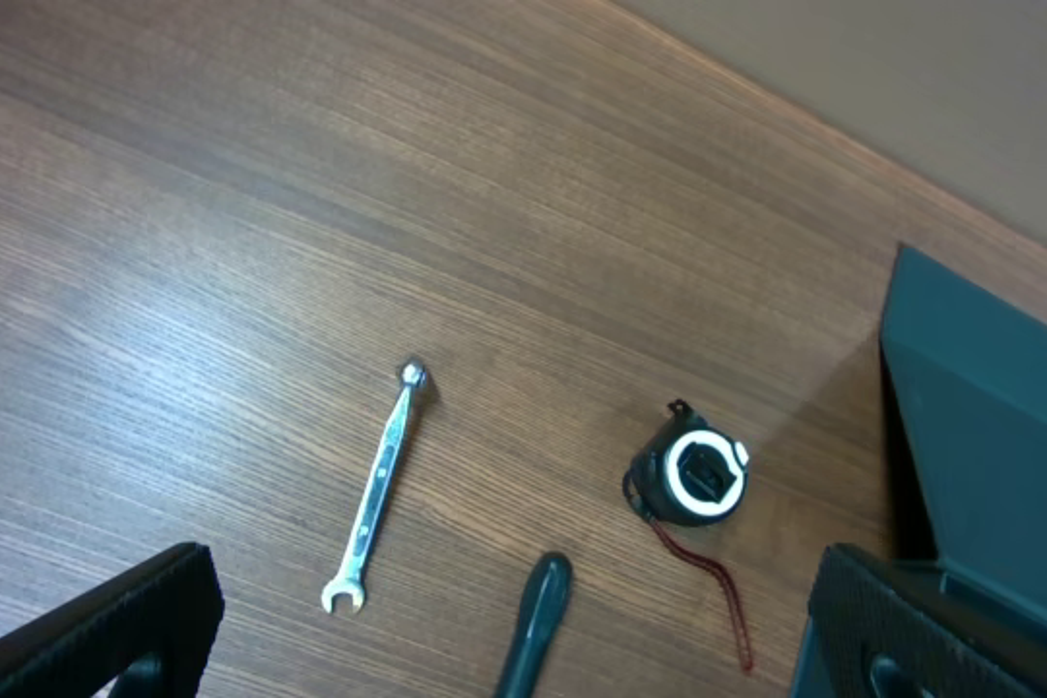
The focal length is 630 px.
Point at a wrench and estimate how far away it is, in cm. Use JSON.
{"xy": [413, 375], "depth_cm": 33.8}
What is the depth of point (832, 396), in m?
0.405
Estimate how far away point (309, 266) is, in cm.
34.7
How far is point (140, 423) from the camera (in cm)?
30.6
